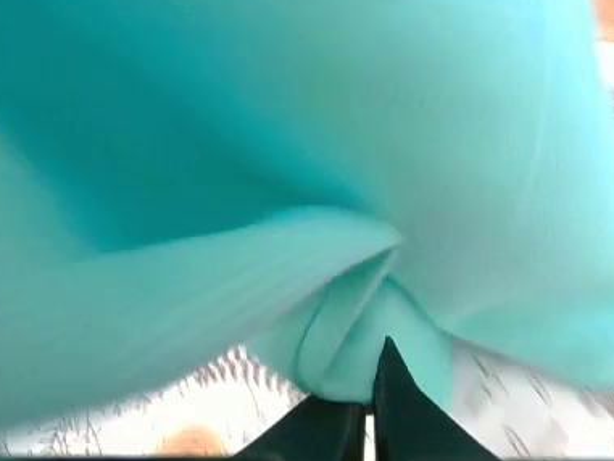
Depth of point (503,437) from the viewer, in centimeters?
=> 19.6 cm
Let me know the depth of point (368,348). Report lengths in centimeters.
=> 12.4 cm
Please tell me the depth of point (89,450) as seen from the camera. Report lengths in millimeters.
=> 269 mm
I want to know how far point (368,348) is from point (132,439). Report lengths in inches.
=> 6.8 in
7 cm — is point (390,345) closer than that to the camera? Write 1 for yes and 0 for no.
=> 0
